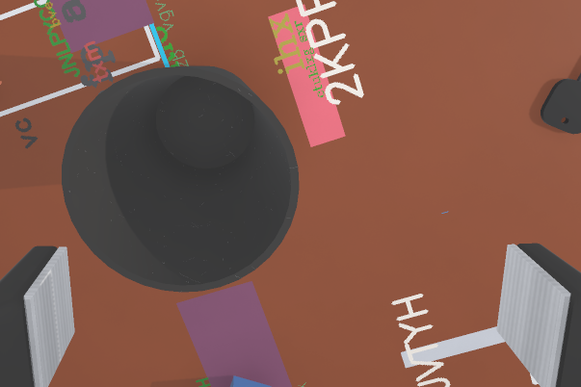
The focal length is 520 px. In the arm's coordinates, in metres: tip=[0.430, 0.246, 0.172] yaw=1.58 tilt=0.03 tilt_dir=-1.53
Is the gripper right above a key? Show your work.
Key: at (564, 106)
Going straight down, the gripper lands at: (269, 136)
Gap right in the picture ~ 0.163 m
Gap up in the picture ~ 0.001 m
Picture right, in the arm's axes = (cos(yaw), sin(yaw)) = (cos(1.58), sin(1.58)) = (-0.009, 1.000)
Picture up, in the arm's axes = (-sin(yaw), cos(yaw)) = (-1.000, -0.009)
Move = gap right * picture right + gap up * picture up = 0.163 * (-0.009, 1.000) + 0.001 * (-1.000, -0.009) = (-0.002, 0.163) m
Goal = tip + move = (0.430, 0.246) + (-0.002, 0.163) = (0.428, 0.409) m
Distance to move = sqrt((-0.002)**2 + 0.163**2) = 0.163 m
Lined up (within 0.02 m)? 0.163 >= 0.02, so no
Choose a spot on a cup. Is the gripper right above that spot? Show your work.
Cup: at (180, 178)
Going straight down, the gripper lands at: (269, 136)
Gap right in the picture ~ -0.046 m
Gap up in the picture ~ -0.034 m
Picture right, in the arm's axes = (cos(yaw), sin(yaw)) = (cos(1.58), sin(1.58)) = (-0.009, 1.000)
Picture up, in the arm's axes = (-sin(yaw), cos(yaw)) = (-1.000, -0.009)
Move = gap right * picture right + gap up * picture up = -0.046 * (-0.009, 1.000) + (-0.034) * (-1.000, -0.009) = (0.034, -0.046) m
Goal = tip + move = (0.430, 0.246) + (0.034, -0.046) = (0.464, 0.200) m
Distance to move = sqrt(0.034**2 + (-0.046)**2) = 0.057 m
Lined up (within 0.02 m)? 0.057 >= 0.02, so no
